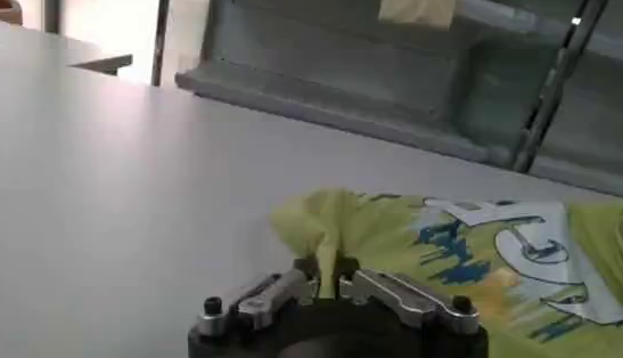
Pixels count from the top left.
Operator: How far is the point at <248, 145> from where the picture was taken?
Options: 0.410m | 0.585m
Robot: 0.410m
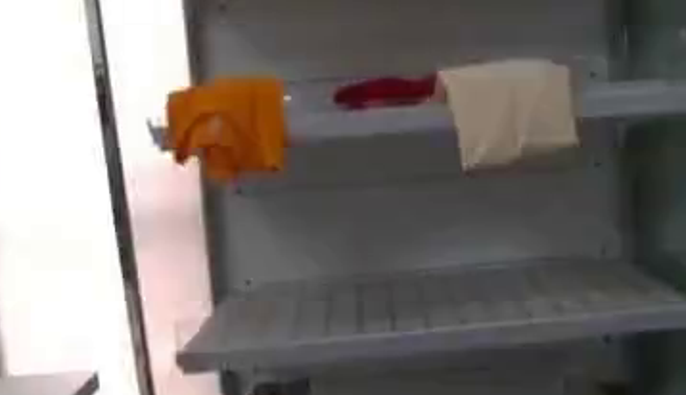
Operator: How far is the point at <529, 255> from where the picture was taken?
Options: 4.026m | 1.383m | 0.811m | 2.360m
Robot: 1.383m
